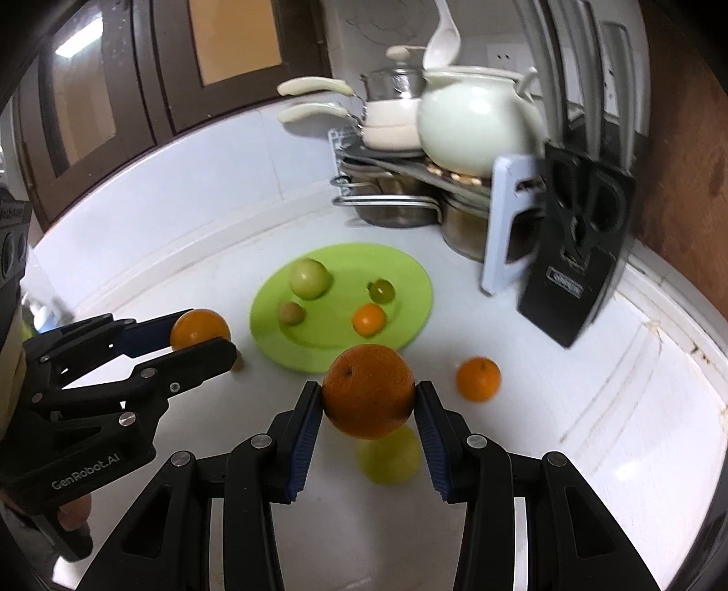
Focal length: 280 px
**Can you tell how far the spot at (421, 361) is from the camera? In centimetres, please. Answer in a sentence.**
The spot at (421, 361) is at a depth of 27.3 cm.

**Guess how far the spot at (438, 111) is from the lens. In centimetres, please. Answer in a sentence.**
Seen from the camera, the spot at (438, 111) lies at a depth of 23.3 cm.

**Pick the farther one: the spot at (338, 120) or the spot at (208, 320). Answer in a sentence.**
Of the pair the spot at (338, 120) and the spot at (208, 320), the one farther out is the spot at (338, 120).

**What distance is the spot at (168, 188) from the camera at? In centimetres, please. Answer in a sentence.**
The spot at (168, 188) is at a depth of 39.4 cm.

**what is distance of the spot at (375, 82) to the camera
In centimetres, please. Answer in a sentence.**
The camera sees the spot at (375, 82) at a depth of 33.3 cm.

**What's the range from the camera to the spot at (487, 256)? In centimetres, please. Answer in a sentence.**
The range from the camera to the spot at (487, 256) is 27.7 cm.

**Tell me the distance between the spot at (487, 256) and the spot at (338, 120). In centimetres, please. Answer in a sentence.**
The vector from the spot at (487, 256) to the spot at (338, 120) has a length of 43.0 cm.

